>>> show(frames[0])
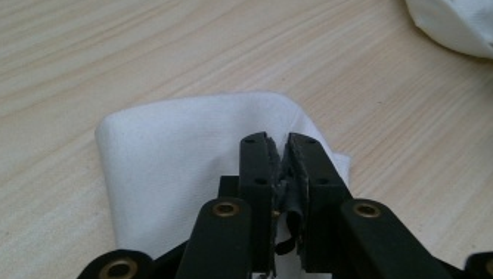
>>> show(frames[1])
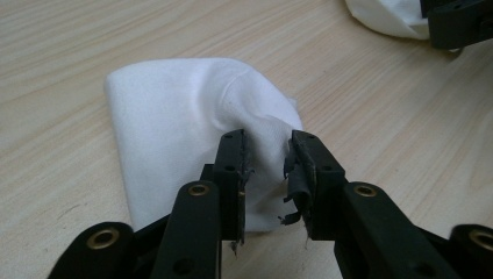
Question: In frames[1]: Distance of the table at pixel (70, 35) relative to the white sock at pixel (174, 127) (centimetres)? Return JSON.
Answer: {"answer_cm": 11.7}

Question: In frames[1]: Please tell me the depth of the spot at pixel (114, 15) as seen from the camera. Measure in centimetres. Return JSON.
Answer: {"answer_cm": 16.7}

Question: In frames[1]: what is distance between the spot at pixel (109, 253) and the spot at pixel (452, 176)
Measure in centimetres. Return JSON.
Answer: {"answer_cm": 15.4}

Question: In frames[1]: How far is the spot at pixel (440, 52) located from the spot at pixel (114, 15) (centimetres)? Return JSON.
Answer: {"answer_cm": 22.6}

